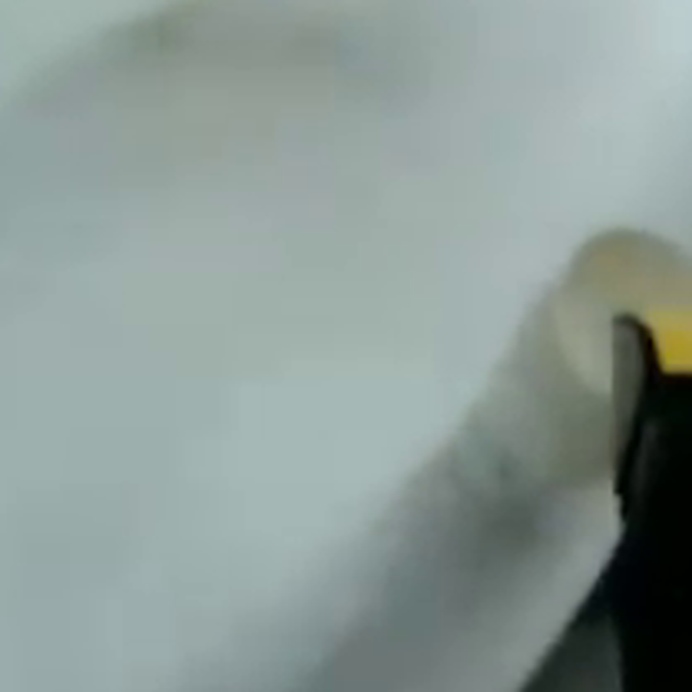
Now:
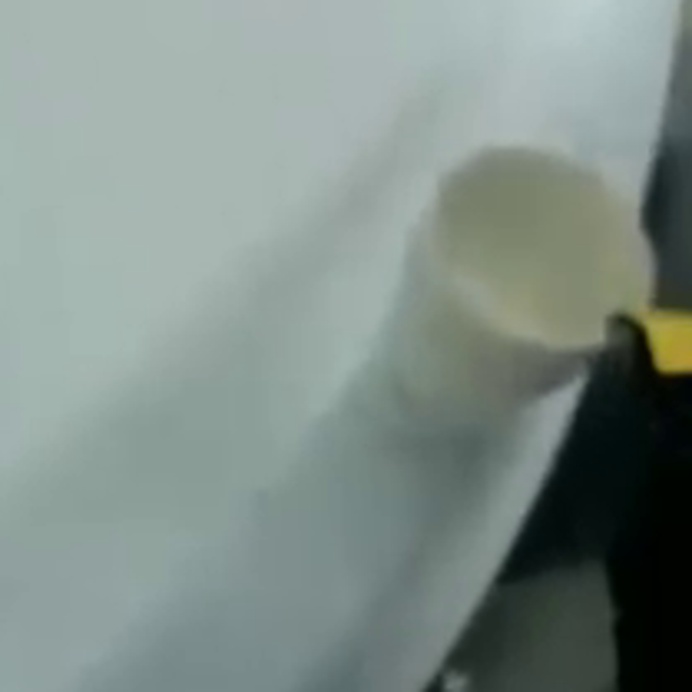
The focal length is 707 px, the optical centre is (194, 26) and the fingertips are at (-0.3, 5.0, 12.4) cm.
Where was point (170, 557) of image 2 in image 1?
[226, 592]
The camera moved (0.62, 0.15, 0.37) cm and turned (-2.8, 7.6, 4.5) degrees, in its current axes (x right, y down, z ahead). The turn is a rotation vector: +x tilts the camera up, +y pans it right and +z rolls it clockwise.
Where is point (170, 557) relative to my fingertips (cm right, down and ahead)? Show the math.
In image 1: (226, 592)
Lens distortion: too large to triangulate
Depth by eye ≈ 19.1 cm
Right of the camera ≈ -0.8 cm
Down from the camera ≈ 18.1 cm
Offset = (right, down, depth) - fingertips = (-0.8, 18.1, 19.1) - (-0.3, 5.0, 12.4) = (-0.5, 13.1, 6.7) cm
Between the fingers? no
